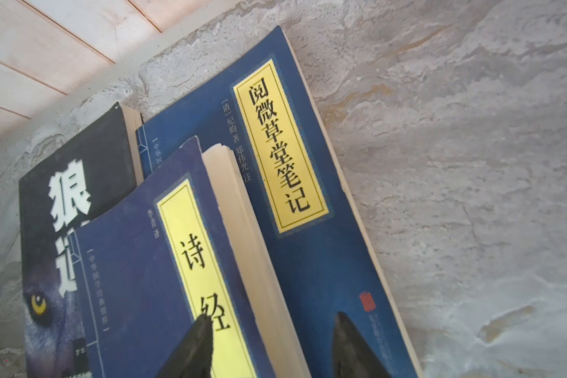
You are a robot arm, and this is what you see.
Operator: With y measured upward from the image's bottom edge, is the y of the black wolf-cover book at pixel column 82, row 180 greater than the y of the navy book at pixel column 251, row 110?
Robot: no
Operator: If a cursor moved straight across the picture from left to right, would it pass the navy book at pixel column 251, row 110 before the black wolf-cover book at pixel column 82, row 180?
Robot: no
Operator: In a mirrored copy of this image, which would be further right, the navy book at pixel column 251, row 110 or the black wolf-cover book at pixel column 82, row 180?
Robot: the black wolf-cover book
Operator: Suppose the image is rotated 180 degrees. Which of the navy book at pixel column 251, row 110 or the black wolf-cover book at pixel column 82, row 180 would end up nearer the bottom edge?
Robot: the navy book
